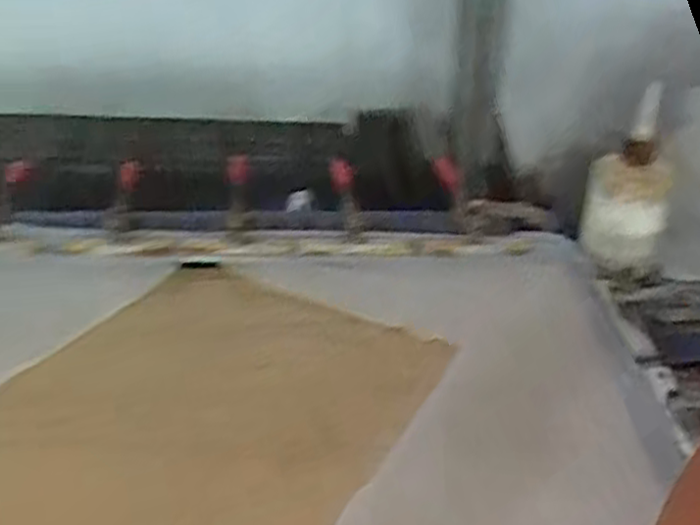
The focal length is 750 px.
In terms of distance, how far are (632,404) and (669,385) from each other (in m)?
0.042

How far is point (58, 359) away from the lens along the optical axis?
2.745 feet

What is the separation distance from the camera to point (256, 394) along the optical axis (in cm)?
80.9

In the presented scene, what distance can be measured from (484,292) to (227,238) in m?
0.349

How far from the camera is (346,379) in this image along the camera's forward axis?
0.815 meters

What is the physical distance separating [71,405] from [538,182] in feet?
6.125

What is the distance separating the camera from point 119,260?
1.011m

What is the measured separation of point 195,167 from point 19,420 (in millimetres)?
1440

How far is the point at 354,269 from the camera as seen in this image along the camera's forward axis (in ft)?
3.232

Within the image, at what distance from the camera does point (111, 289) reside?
3.244 feet

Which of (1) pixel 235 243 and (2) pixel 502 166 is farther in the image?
(2) pixel 502 166

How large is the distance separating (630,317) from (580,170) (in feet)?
5.834

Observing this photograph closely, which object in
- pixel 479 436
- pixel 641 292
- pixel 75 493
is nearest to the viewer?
pixel 75 493

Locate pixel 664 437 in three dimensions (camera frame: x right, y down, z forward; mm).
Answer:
(313, 175, 748)

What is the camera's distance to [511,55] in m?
2.166

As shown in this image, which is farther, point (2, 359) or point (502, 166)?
point (502, 166)

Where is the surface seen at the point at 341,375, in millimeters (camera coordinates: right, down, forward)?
(-9, 124, 820)

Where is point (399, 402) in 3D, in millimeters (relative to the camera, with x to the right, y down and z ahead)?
(53, 150, 805)

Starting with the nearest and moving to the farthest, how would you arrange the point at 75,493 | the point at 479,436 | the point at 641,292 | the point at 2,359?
the point at 75,493 < the point at 479,436 < the point at 641,292 < the point at 2,359

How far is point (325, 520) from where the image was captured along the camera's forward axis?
25.51 inches

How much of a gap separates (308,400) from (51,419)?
0.259m

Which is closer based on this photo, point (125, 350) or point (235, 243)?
point (125, 350)

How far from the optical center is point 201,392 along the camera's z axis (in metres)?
0.807
